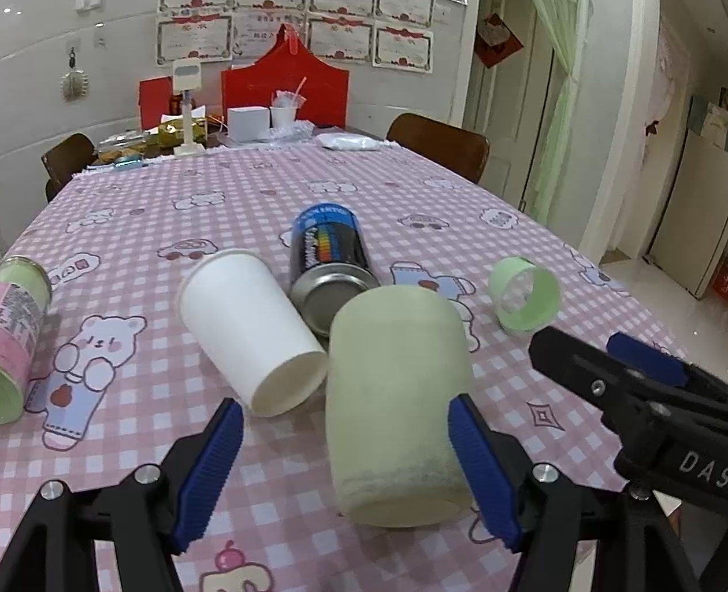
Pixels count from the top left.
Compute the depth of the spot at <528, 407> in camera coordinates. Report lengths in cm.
22.6
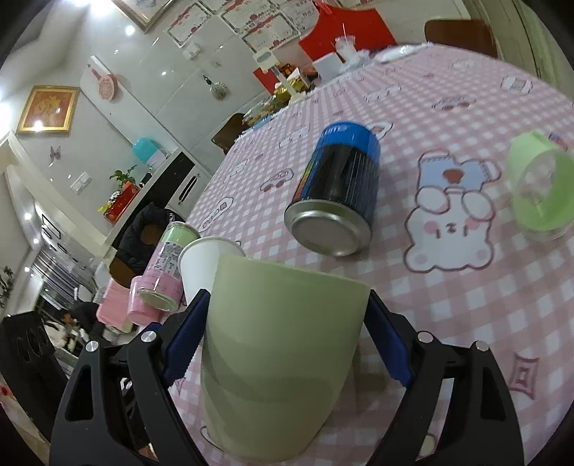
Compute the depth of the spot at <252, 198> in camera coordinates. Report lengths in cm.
35.8
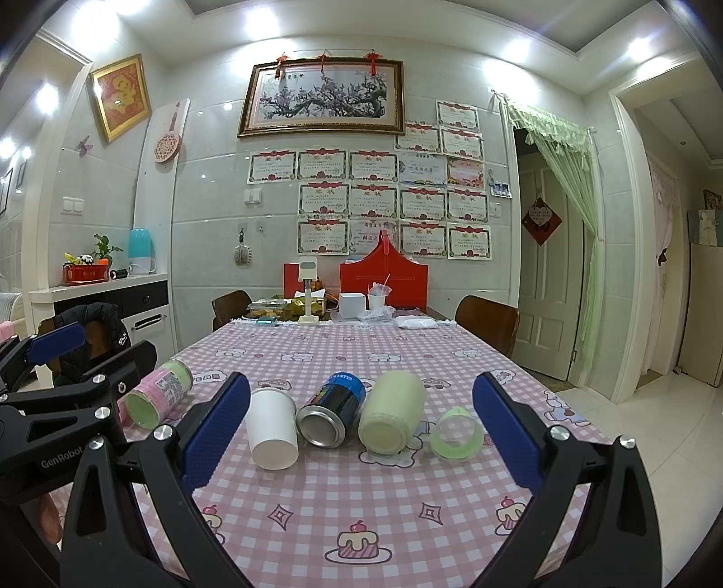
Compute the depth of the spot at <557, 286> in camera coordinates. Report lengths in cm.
190.5
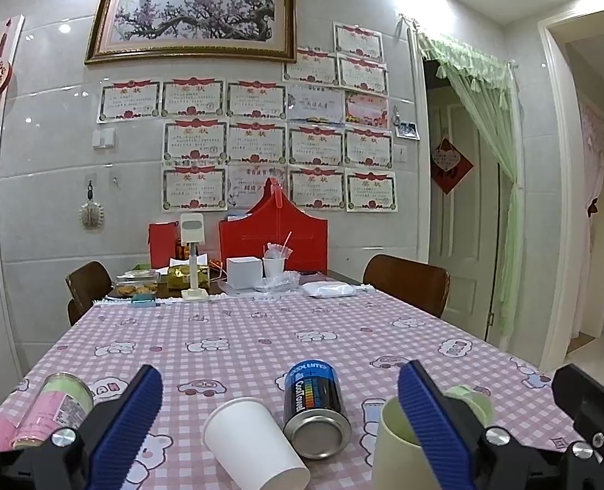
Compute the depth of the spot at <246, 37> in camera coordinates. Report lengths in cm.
133.5
